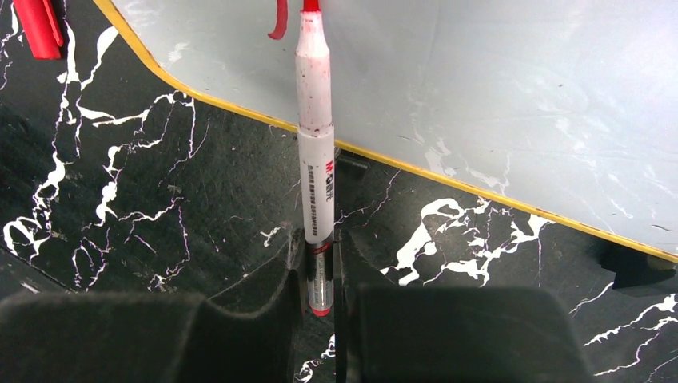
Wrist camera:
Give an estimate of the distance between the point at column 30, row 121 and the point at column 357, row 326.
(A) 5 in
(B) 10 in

(B)

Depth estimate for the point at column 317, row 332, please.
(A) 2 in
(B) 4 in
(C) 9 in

(C)

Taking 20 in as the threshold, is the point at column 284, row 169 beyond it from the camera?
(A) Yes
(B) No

(B)

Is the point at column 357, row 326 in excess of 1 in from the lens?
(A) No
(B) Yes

(B)

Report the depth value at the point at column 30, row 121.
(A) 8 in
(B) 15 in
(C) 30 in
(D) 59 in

(A)

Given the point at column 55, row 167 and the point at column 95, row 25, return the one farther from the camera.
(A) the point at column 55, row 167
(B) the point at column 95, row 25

(A)

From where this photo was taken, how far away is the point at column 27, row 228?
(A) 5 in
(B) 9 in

(B)

